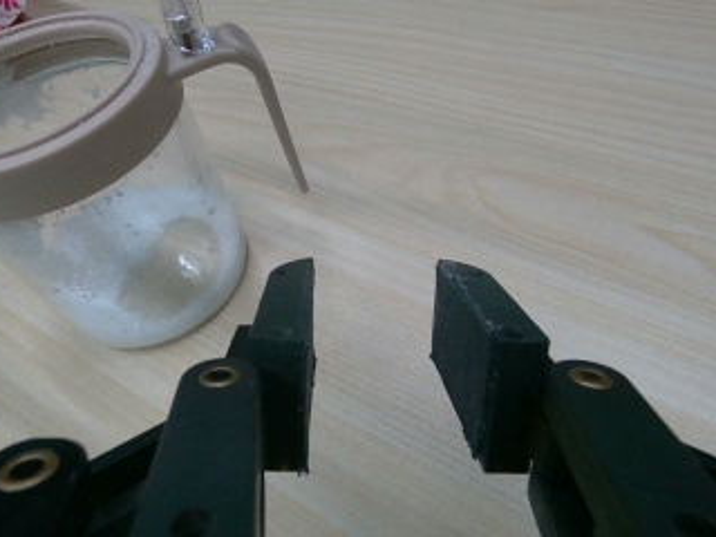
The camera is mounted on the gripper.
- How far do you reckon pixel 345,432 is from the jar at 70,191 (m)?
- ~0.108m
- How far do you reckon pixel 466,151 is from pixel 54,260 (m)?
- ~0.177m
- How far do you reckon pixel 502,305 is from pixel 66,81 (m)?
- ~0.161m
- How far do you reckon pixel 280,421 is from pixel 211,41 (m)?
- ~0.114m
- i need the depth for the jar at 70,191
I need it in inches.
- ~4.7in
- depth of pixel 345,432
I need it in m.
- ~0.158m
